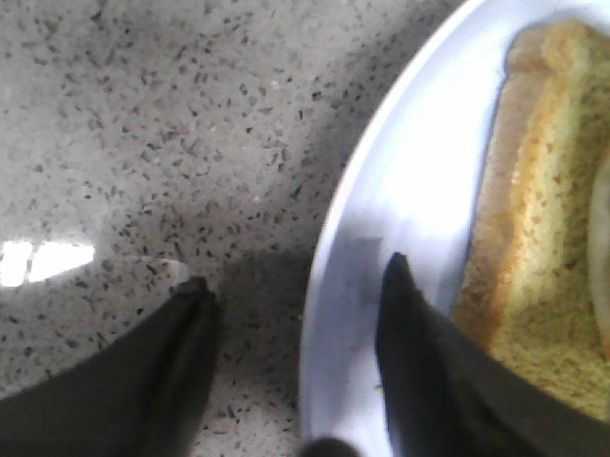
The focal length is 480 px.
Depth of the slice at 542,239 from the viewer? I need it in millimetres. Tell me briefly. Roughly 126 millimetres.
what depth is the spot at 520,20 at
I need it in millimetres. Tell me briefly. The camera is 122 millimetres from the spot at 520,20.
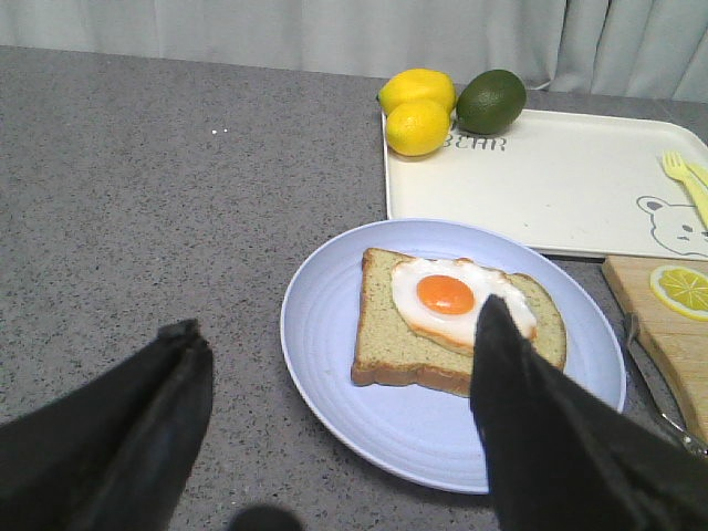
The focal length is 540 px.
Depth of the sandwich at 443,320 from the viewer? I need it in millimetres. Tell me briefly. Roughly 361 millimetres.
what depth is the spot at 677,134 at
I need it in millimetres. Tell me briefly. The camera is 663 millimetres from the spot at 677,134.
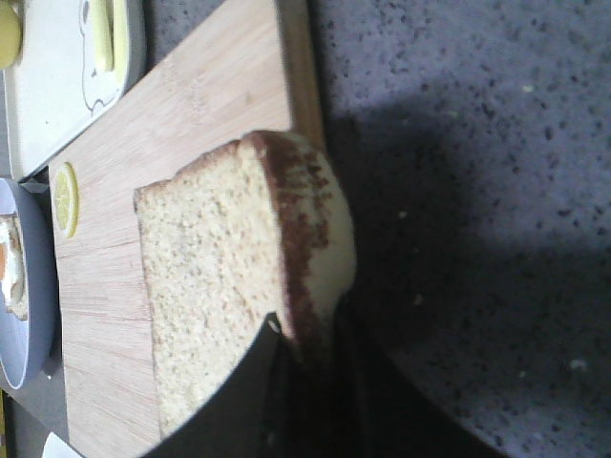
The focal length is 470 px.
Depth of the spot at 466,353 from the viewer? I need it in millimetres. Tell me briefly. Roughly 135 millimetres.
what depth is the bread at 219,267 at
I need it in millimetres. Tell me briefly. The camera is 144 millimetres from the bread at 219,267.
